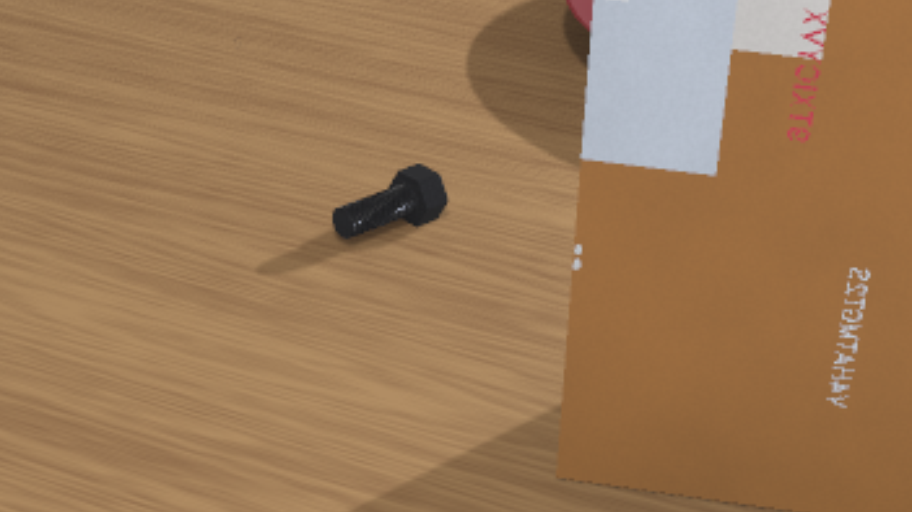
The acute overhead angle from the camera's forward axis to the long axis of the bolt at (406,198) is 46°.
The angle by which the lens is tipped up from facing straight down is 61°.
